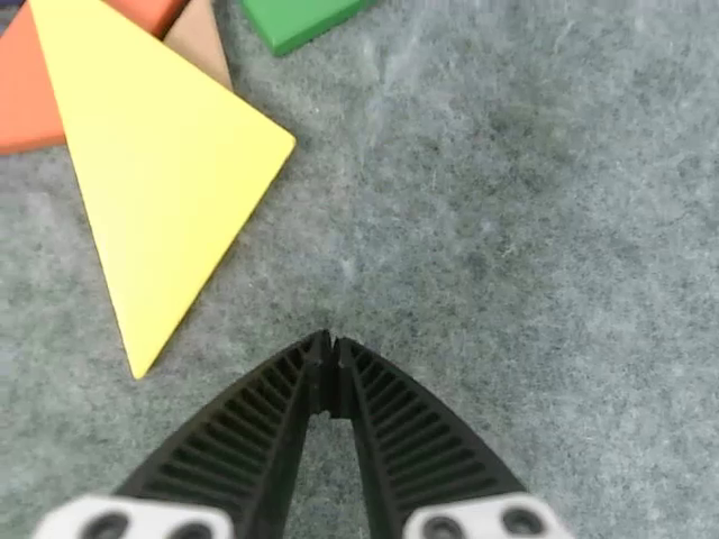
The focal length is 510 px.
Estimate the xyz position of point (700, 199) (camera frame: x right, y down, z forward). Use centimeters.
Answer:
(10.3, -2.2, 15.9)

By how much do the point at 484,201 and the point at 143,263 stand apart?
0.090 m

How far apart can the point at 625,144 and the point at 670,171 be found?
17 mm

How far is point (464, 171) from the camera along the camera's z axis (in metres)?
0.143

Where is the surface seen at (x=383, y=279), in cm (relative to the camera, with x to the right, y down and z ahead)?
(0.4, 0.2, 13.6)

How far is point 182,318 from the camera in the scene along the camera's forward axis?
0.124 metres

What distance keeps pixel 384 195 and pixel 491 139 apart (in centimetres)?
3.6

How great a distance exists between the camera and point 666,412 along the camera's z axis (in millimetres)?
152

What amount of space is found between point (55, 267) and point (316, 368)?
6.7cm

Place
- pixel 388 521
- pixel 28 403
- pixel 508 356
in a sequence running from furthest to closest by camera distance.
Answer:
1. pixel 508 356
2. pixel 28 403
3. pixel 388 521

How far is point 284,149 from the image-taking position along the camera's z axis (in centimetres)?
12.2

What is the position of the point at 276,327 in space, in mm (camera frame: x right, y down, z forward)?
(-24, 15, 130)

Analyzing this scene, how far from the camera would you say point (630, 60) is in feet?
0.514

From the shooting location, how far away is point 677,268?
15.6 centimetres

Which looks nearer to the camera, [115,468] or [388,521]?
[388,521]

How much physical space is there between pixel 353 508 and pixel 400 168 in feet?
0.296

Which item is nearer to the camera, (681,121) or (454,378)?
(454,378)

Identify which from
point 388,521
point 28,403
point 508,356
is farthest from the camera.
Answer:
point 508,356

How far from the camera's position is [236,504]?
7.9cm

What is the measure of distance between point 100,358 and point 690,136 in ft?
0.593

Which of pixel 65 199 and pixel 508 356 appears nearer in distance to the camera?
pixel 65 199

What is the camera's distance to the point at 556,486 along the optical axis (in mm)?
143

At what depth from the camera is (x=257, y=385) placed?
107 millimetres
